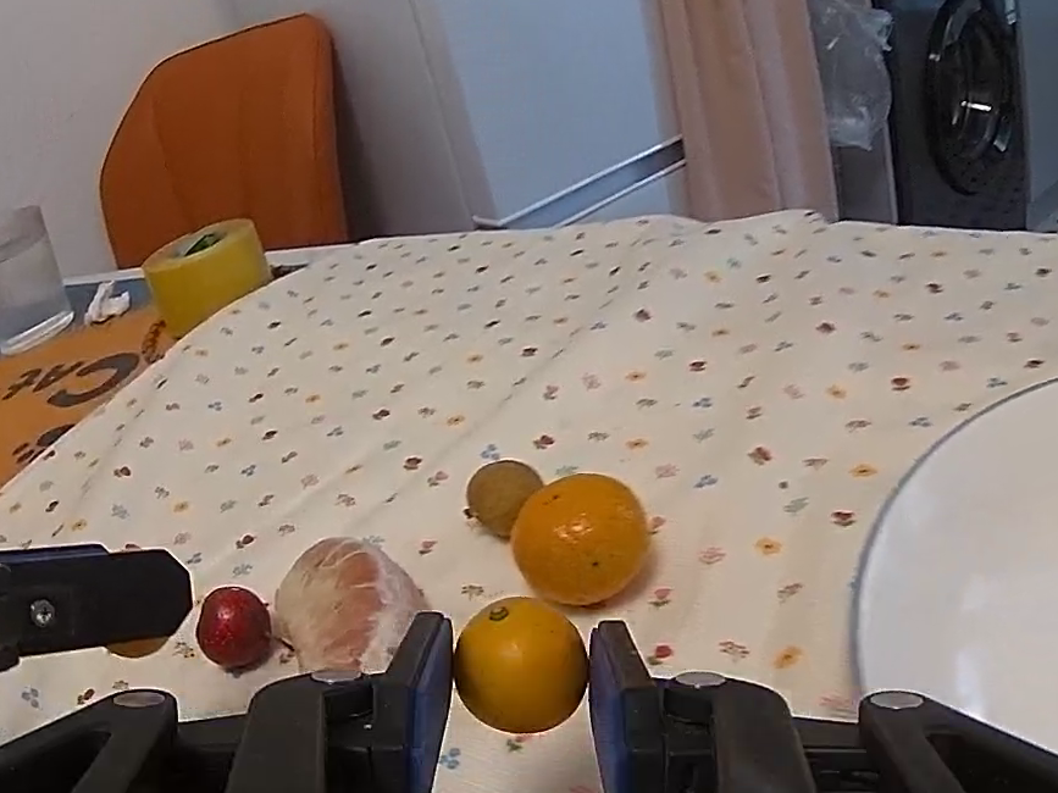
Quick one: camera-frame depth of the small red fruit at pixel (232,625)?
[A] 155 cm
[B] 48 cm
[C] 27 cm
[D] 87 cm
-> C
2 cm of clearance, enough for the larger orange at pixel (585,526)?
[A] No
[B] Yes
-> A
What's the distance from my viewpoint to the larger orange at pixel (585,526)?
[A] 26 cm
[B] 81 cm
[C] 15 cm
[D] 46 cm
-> A
